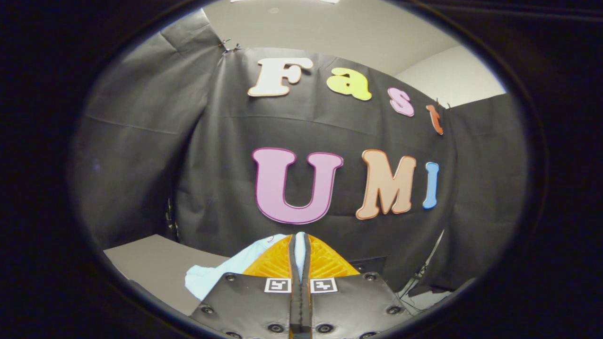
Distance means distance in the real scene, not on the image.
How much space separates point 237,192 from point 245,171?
8.5 cm

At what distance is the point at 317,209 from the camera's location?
516 mm

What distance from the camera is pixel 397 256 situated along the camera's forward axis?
0.53 meters

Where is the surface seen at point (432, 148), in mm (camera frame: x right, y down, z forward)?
(726, -144, 622)

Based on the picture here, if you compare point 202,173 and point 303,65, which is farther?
point 303,65

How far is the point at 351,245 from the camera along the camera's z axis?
1.693 ft

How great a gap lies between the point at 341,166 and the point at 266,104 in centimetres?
38.9

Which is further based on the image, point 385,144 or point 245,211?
point 385,144

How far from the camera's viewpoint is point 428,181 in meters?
0.59

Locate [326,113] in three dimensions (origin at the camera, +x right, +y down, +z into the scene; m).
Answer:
(0.095, -0.248, 0.557)

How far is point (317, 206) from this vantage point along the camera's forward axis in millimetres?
517

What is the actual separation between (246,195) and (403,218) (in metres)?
0.66

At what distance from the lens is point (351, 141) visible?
0.55 meters

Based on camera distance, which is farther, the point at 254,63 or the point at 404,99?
the point at 404,99

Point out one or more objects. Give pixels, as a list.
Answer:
- light-blue soft cloth garment (212,278)
- grey desk (150,264)

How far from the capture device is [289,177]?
519mm

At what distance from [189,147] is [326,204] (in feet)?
1.79

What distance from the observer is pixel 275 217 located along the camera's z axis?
1.638 feet
